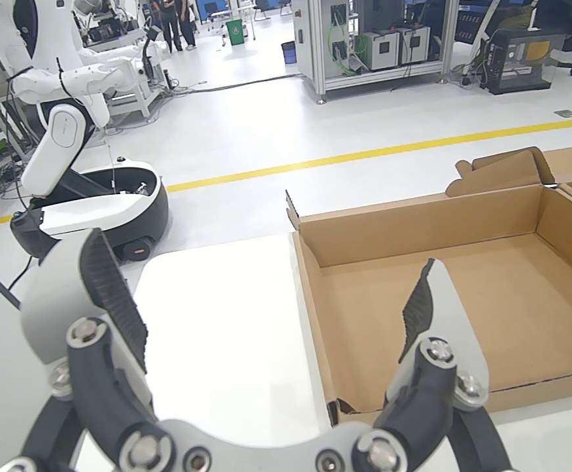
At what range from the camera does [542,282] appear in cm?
35.4

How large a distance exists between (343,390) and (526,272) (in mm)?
275

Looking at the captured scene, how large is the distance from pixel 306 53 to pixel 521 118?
1856 mm

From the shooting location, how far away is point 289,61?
4.245m

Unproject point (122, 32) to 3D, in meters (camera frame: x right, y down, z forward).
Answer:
(-1.841, -2.308, 3.368)

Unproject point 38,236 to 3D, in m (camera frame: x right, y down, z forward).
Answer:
(-1.109, -0.001, 1.298)

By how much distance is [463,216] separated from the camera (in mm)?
406

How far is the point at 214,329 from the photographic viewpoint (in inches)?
14.54

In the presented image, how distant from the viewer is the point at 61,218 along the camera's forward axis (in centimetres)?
131.1

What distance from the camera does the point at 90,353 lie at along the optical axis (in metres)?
0.073

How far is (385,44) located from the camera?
2804 mm

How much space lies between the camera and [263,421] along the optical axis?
28.6 cm

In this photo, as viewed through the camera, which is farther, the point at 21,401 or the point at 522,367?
the point at 21,401

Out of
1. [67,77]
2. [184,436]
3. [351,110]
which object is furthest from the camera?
[351,110]

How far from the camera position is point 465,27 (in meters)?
2.822

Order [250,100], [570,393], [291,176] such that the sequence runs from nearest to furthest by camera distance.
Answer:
[570,393] < [291,176] < [250,100]

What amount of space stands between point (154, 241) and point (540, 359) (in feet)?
5.193

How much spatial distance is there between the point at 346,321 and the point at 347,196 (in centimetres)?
150.3

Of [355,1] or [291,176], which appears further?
[355,1]

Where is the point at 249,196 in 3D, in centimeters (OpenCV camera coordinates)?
(-22.3, -24.0, 190.8)

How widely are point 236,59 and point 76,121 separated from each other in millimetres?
4178

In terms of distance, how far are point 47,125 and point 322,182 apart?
1.425 m

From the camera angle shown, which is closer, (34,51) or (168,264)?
(168,264)
